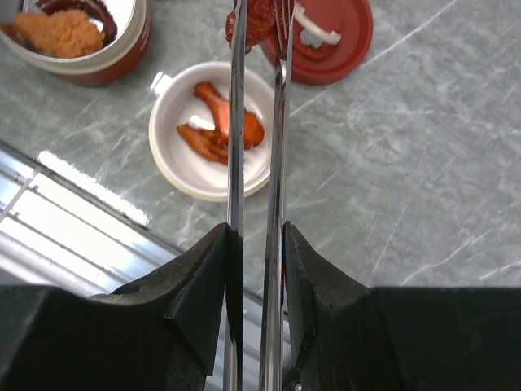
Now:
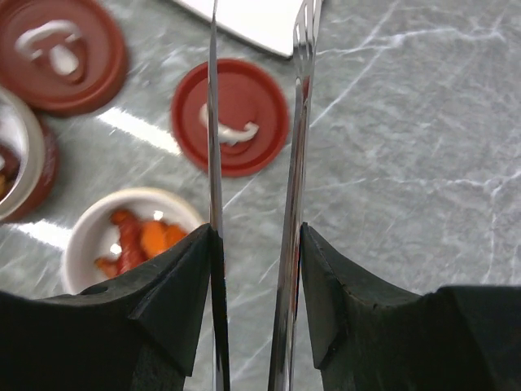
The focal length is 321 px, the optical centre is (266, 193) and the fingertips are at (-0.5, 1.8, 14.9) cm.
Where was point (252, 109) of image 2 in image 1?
[339, 16]
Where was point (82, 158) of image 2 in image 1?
[171, 39]
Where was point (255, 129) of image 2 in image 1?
[338, 38]
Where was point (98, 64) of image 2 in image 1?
out of view
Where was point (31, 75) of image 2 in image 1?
out of view
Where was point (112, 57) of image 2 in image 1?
out of view
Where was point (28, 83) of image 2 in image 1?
out of view
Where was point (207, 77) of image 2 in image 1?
out of view
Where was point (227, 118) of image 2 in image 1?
[317, 16]
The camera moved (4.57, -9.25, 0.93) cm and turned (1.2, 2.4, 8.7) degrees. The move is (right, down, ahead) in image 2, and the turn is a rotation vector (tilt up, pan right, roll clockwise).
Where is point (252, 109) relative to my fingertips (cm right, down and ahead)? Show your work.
In image 1: (339, 16)
Lens distortion: small
With the camera's turn undone = (339, 16) rotated by (-1.2, -2.4, -8.7) degrees = (298, 18)
Shift in y = 18 - 109 = -91 px
Pixels from centre = 18 - 193 = -175 px
Depth = (focal length × move down - pixels from centre × move ahead) / shift = (321 × (-9.25) - (-175) × 0.93) / (-91) = (-2969.25 - (-162.75)) / (-91) = -2806.5 / (-91) = 30.8 cm
Right of the camera = (x - centre x) × depth / focal length = (252 - 266) × 30.8 / 321 = -1.3 cm
Down from the camera = (y - centre y) × depth / focal length = (109 - 193) × 30.8 / 321 = -8.1 cm
From the fingertips = (right, down, depth) - fingertips = (-1.3, -8.1, 30.8) - (-0.5, 1.8, 14.9) = (-0.8, -9.9, 15.9) cm
Would the fingertips close on that exact spot? no
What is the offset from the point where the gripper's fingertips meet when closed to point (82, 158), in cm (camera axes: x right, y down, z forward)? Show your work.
In image 1: (171, 39)
Lens distortion: small
With the camera's turn undone = (171, 39) rotated by (-1.2, -2.4, -8.7) degrees = (135, 62)
Shift in y = 62 - 158 = -96 px
Pixels from centre = 62 - 193 = -131 px
Depth = (focal length × move down - pixels from centre × move ahead) / shift = (321 × (-9.25) - (-131) × 0.93) / (-96) = (-2969.25 - (-121.83)) / (-96) = -2847.42 / (-96) = 29.7 cm
Right of the camera ≈ -17.2 cm
Down from the camera ≈ -3.3 cm
From the fingertips = (right, down, depth) - fingertips = (-17.2, -3.3, 29.7) - (-0.5, 1.8, 14.9) = (-16.7, -5.1, 14.8) cm
Would the fingertips close on that exact spot? no
